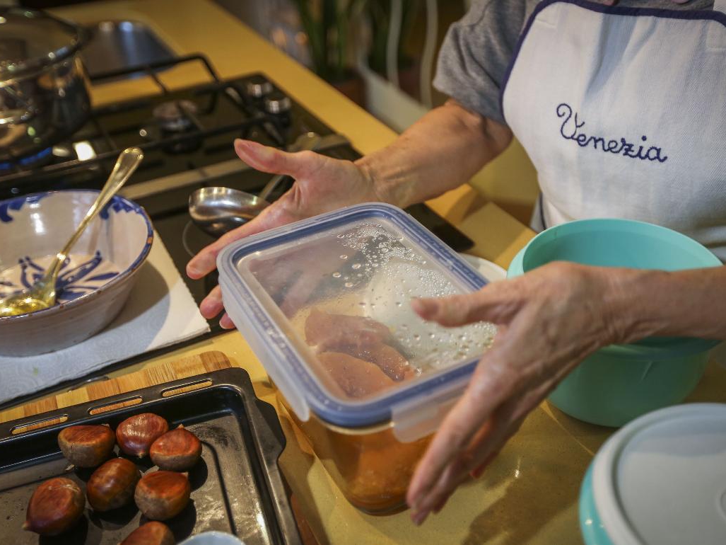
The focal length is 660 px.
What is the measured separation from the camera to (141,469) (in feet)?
2.03

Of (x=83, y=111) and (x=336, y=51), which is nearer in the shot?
(x=83, y=111)

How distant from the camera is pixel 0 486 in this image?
612 mm

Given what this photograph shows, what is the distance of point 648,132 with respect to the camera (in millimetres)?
768

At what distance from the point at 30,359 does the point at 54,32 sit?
633mm

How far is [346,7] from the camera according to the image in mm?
2388

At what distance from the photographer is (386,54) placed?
2450mm

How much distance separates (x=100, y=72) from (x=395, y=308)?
1573 mm

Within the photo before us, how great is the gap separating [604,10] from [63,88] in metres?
0.84

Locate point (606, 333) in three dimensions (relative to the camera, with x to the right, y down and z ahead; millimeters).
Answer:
(187, 47, 504)

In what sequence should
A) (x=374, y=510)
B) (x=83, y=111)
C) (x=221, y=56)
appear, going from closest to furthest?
(x=374, y=510)
(x=83, y=111)
(x=221, y=56)

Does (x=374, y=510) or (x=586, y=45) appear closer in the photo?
(x=374, y=510)

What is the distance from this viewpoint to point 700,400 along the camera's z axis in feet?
2.20

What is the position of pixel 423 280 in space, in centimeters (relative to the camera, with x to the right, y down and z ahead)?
(5, 1, 58)

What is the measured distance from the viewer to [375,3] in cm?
237

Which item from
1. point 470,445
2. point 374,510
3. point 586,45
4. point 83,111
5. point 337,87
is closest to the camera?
point 470,445

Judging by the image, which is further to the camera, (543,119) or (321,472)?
(543,119)

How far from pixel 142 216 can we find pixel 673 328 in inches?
25.7

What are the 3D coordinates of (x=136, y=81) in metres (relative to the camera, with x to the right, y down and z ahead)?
(-0.52, -0.44, 1.53)

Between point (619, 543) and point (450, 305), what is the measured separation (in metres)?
0.18

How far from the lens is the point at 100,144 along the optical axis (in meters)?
1.25

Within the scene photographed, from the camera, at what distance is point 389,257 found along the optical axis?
61 cm

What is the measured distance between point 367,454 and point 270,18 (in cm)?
262
